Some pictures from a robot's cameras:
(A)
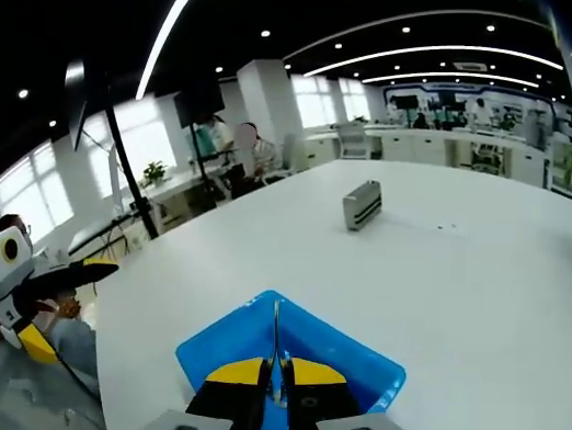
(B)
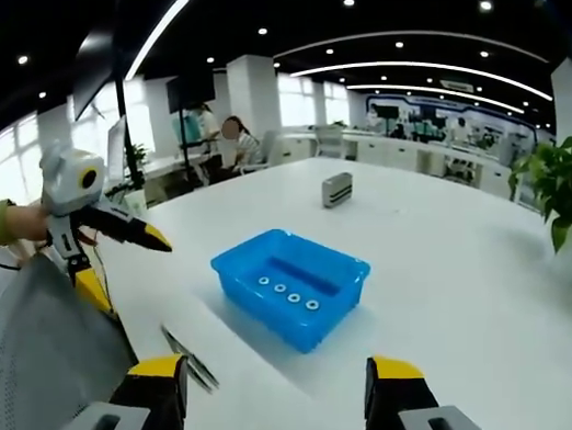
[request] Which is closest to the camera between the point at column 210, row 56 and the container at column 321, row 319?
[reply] The container at column 321, row 319
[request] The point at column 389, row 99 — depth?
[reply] 206.2 in
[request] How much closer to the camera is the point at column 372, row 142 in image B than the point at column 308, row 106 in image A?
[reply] 109.3 in
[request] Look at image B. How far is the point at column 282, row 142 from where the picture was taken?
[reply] 147.2 in
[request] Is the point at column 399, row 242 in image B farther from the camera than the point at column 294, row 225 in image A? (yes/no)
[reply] No
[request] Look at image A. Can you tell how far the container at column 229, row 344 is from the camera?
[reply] 8.1 in
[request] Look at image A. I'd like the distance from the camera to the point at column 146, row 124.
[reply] 136.8 in
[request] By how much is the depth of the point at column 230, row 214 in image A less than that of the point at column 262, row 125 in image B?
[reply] 131.2 in
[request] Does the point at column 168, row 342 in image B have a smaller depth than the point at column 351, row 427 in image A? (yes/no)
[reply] No
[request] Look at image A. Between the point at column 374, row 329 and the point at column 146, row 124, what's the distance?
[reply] 180.3 in
